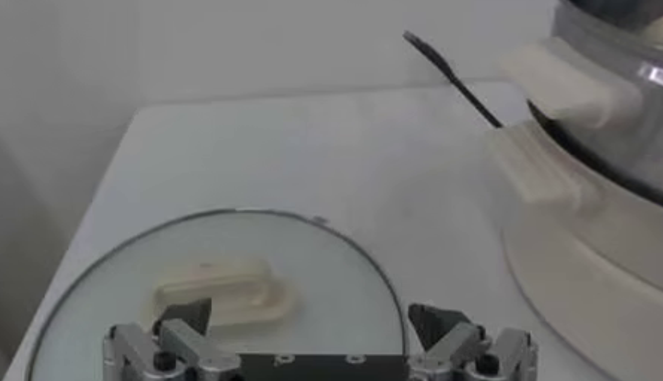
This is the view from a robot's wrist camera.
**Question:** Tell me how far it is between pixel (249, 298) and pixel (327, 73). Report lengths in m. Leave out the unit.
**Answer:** 0.415

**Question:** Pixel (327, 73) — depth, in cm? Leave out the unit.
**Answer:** 67.8

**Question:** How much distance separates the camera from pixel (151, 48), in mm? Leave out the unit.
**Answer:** 623

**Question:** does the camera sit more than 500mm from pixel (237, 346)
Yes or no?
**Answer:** no

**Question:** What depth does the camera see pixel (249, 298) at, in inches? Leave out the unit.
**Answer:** 13.4

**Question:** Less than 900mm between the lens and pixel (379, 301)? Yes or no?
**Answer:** yes

